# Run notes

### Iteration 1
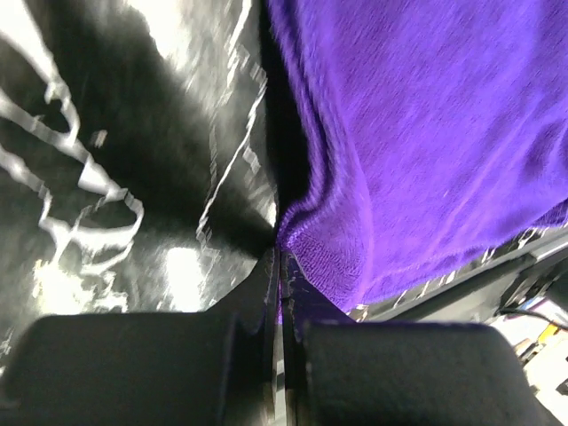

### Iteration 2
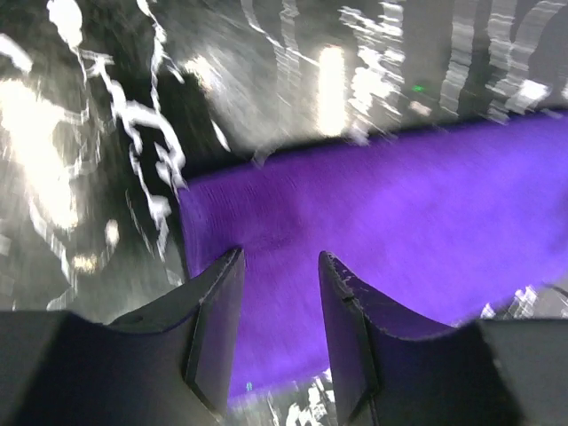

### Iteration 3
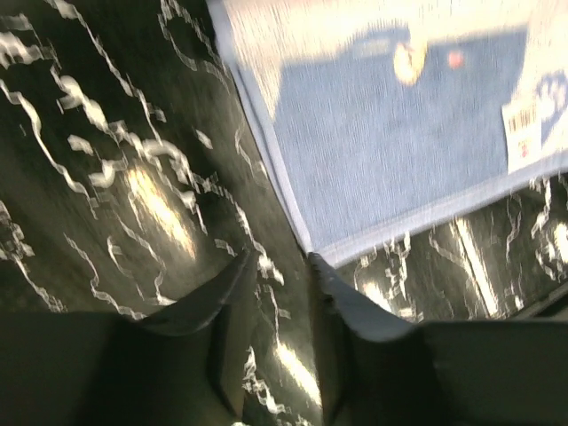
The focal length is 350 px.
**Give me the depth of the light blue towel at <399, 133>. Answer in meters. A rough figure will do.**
Roughly 0.23 metres.

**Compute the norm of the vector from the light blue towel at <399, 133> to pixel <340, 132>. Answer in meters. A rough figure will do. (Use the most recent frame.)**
About 0.04 metres apart.

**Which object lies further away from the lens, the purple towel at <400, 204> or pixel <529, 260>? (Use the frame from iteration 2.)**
Looks like pixel <529, 260>.

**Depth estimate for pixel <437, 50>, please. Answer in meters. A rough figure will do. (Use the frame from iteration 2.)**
Maybe 0.16 metres.

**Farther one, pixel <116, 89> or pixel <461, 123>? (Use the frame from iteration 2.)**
Looks like pixel <461, 123>.

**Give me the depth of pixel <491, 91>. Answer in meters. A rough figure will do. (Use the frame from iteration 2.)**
Close to 0.19 metres.

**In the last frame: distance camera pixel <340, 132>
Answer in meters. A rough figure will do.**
Its depth is about 0.22 metres.

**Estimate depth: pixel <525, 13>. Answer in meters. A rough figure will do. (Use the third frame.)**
It's roughly 0.23 metres from the lens.

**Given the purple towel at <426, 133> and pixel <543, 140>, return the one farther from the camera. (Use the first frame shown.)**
Farther: pixel <543, 140>

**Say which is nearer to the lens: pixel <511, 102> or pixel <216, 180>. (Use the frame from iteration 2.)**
Pixel <216, 180> is nearer the lens.

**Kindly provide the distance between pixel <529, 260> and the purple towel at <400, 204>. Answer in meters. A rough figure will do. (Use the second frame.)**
That's roughly 0.15 metres.

